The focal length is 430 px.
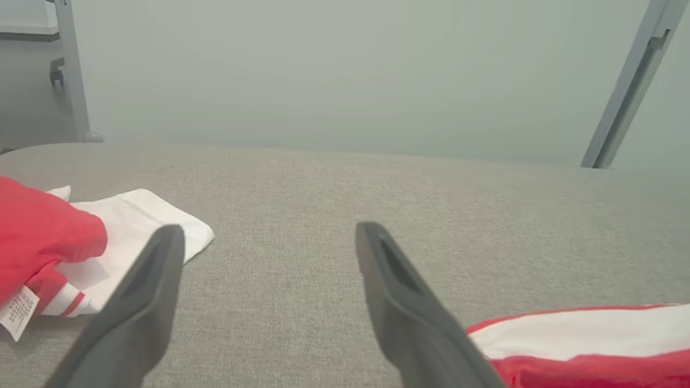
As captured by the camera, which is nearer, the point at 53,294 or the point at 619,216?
the point at 53,294

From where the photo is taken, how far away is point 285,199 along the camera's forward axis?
0.392 metres

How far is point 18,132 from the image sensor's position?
137.7cm

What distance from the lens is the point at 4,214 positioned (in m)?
0.256

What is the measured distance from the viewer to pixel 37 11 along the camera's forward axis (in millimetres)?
2346

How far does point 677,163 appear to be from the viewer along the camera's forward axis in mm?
964

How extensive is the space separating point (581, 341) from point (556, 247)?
150mm

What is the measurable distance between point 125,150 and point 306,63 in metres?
0.395

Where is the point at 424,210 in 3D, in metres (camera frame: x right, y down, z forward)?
(0.069, 0.015, 0.401)

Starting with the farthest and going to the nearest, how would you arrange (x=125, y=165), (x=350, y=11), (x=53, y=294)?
(x=350, y=11), (x=125, y=165), (x=53, y=294)

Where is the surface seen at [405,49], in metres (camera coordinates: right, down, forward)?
(0.103, -0.248, 0.779)

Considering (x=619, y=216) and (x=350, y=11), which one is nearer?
(x=619, y=216)

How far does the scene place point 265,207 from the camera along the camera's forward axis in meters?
0.372

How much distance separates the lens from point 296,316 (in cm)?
26.8

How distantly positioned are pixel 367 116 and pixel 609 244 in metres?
0.511

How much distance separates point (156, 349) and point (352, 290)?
8.84 inches

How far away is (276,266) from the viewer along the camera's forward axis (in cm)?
30.5

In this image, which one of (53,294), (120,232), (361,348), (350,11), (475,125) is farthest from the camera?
(475,125)

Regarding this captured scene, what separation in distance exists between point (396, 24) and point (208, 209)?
535 millimetres

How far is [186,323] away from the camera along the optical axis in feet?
0.817

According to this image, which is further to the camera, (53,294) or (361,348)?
(361,348)

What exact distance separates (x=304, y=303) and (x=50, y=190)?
261mm

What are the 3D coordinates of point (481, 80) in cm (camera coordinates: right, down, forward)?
(24.0, -20.2, 82.5)
